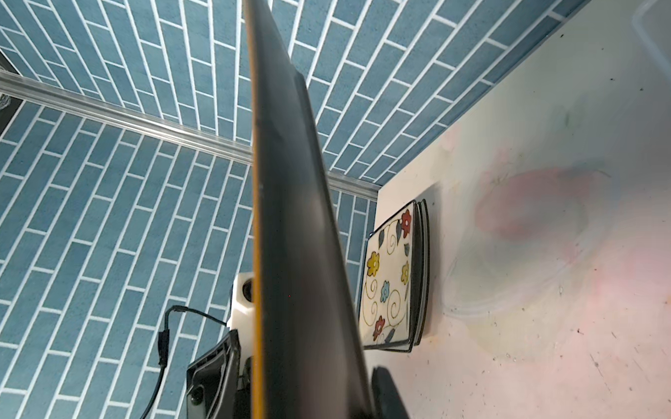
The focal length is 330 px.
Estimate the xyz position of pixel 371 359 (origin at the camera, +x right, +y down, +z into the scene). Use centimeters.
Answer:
(7.3, 27.8, 67.8)

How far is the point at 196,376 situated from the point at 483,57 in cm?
50.0

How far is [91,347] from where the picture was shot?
65.3cm

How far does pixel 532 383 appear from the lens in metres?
0.320

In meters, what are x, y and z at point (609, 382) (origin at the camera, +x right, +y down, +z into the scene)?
(0.210, 0.123, 0.255)

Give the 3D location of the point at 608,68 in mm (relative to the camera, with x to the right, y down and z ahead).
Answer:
(263, -128, 311)

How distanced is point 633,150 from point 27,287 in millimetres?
931

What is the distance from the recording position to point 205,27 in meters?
0.515

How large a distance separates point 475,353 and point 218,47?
1.853 feet

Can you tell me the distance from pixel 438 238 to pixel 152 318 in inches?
22.90

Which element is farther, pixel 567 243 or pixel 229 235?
pixel 229 235

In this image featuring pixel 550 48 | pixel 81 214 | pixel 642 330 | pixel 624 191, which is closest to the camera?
pixel 642 330

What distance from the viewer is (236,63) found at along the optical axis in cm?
57.4

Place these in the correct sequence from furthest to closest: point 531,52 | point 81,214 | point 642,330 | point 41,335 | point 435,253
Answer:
point 81,214
point 41,335
point 435,253
point 531,52
point 642,330

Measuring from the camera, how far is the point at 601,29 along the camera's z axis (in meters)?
0.327

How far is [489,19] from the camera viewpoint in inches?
16.46

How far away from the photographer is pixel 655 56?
0.270m

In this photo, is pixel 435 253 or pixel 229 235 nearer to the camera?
pixel 435 253

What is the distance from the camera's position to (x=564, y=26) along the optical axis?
0.374m

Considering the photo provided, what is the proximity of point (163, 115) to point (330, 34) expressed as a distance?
0.486m

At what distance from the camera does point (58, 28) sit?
1.876ft

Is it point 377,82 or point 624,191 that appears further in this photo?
point 377,82

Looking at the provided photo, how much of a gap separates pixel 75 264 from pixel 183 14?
1.673ft
